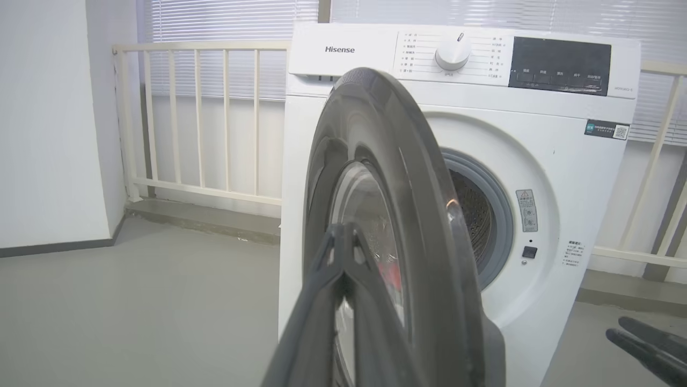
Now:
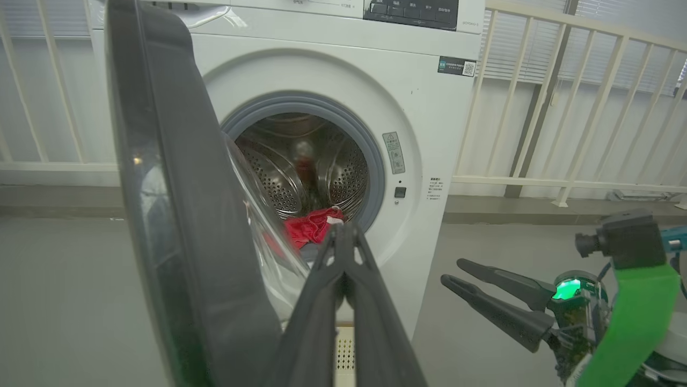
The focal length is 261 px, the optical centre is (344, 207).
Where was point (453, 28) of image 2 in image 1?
[603, 93]
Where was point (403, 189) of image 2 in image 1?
[534, 249]
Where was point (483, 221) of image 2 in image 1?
[616, 305]
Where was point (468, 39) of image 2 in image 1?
[620, 104]
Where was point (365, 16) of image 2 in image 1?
[510, 84]
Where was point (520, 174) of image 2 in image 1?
[668, 252]
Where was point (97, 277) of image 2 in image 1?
[222, 284]
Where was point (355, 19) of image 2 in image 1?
[501, 87]
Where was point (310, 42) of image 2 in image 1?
[455, 107]
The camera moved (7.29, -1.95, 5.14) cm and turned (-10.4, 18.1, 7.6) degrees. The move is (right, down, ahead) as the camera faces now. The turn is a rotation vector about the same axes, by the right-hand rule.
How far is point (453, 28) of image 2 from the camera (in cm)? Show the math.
Same point in image 1: (603, 93)
Lens distortion: too large to triangulate
Estimated depth: about 39.8 cm
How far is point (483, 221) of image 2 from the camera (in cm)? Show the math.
Same point in image 1: (616, 305)
Lens distortion: too large to triangulate
Estimated depth: about 152.3 cm
